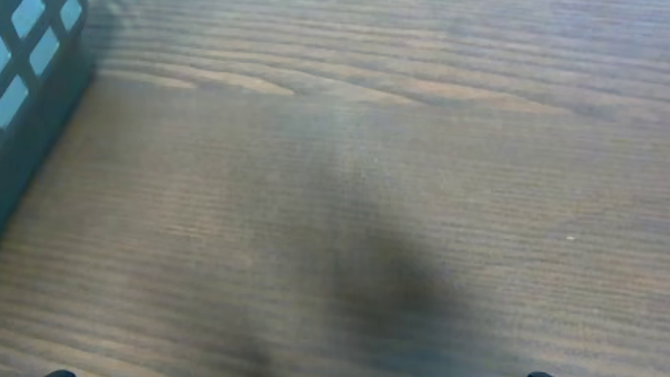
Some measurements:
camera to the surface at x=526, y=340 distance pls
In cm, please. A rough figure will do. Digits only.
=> 22
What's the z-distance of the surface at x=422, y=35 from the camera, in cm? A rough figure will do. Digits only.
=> 33
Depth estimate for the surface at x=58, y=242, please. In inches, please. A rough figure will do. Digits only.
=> 9
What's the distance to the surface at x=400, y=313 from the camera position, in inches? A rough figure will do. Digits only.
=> 9
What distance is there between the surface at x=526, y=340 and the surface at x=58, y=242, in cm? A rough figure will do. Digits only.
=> 22
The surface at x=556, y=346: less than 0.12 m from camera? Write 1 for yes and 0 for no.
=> 0
